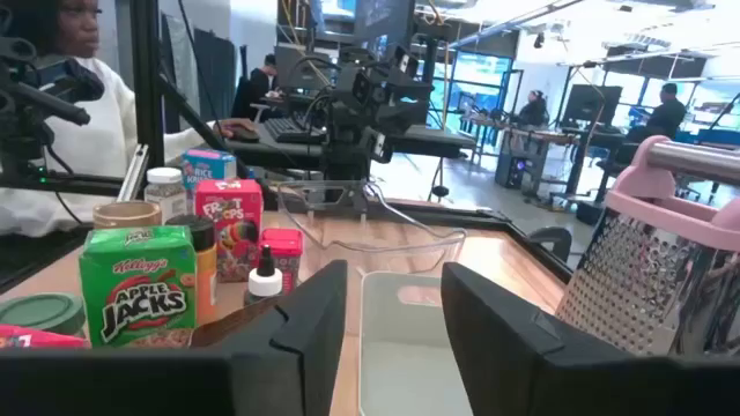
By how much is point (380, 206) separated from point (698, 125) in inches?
194.70

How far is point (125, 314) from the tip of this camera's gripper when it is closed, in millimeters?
273

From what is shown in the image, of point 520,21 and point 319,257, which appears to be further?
point 520,21

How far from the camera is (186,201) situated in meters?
0.57

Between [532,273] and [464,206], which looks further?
[464,206]

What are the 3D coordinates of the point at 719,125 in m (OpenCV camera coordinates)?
(3.759, -0.911, 3.965)

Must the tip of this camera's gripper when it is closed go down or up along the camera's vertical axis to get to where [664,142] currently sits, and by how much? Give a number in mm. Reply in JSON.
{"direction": "up", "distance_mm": 81}

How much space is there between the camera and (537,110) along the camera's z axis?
14.873 feet

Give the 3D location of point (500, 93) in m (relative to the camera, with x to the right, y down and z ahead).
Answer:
(1.668, -1.479, 4.697)

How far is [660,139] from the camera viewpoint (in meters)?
0.35

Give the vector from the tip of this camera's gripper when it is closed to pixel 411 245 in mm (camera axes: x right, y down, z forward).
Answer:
(66, 42, 548)

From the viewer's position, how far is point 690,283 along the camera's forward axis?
282 millimetres

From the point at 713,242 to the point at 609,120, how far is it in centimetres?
457.7

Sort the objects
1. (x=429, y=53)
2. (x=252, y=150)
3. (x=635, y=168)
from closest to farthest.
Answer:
(x=635, y=168) → (x=252, y=150) → (x=429, y=53)

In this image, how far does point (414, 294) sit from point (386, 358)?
0.07m

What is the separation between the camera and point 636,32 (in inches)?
167.49

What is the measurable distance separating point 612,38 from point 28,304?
5.53 meters

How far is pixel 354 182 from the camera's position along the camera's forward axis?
2.450 feet

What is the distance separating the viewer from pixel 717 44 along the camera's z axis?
3.97 metres

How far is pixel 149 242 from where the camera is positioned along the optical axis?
0.936 ft

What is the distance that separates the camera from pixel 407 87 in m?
0.56

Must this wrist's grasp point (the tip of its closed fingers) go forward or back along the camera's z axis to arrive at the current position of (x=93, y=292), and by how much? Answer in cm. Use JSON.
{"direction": "forward", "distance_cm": 16.3}

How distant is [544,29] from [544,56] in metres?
0.31

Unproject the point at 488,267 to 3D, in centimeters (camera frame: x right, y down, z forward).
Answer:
(20.0, 9.4, 61.8)

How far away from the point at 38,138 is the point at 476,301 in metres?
0.88

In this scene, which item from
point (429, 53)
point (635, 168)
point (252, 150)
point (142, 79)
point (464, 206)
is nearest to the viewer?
point (635, 168)

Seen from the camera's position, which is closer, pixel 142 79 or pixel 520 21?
pixel 142 79
